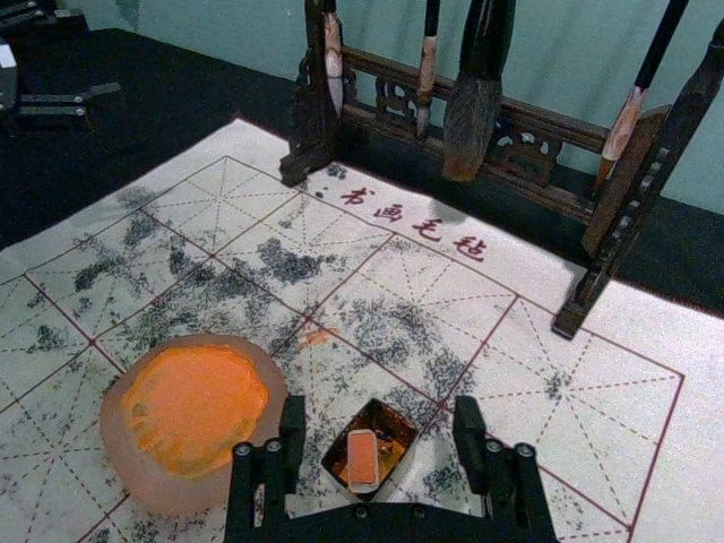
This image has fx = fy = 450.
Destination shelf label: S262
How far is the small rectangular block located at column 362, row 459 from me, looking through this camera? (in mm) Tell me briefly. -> The camera is 158 millimetres from the small rectangular block located at column 362, row 459.
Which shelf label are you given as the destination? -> The destination shelf label is S262.
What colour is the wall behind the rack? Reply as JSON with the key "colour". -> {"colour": "pale green"}
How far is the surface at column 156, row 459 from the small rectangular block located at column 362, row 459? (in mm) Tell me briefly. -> roughly 120 millimetres
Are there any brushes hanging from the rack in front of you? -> Yes, there are.
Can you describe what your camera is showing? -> A white mat with a printed grid and dark smudges lies on a black-covered table, with a round plate, a small square container between the gripper fingers, and a dark carved rack of brushes behind.
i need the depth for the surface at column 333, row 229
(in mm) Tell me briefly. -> About 351 millimetres from the camera.
